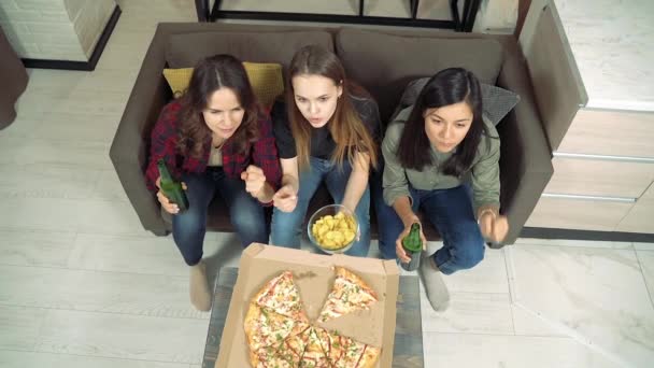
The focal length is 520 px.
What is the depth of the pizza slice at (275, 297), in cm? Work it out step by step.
Opposite edges: (251, 302), (302, 302)
Actual size ≈ 14.1 cm
Size in the image = 302 − 251 = 51 px
Distance from the camera = focal length × actual size / size in the image = 520 × 14.1 / 51 = 143.8 cm
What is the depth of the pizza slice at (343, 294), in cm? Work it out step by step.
Opposite edges: (340, 266), (321, 322)
Actual size ≈ 16.2 cm
Size in the image = √((340 − 321)² + (322 − 266)²) = 59 px
Distance from the camera = focal length × actual size / size in the image = 520 × 16.2 / 59 = 142.8 cm
